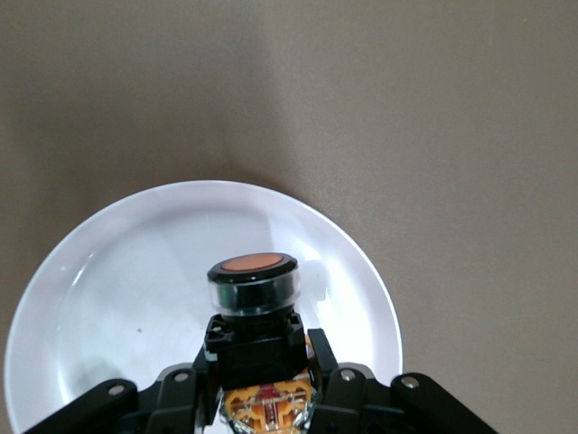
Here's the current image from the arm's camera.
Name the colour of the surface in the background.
Greyish brown

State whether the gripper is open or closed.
The gripper looks closed around something shiny with orange on it.

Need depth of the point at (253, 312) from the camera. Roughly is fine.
About 5 inches

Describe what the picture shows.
Black gripper arms reach in from the bottom edge over a round white plate on a plain brownish surface, with a round, black-rimmed orange-topped piece and a shiny clear-and-orange item between them.

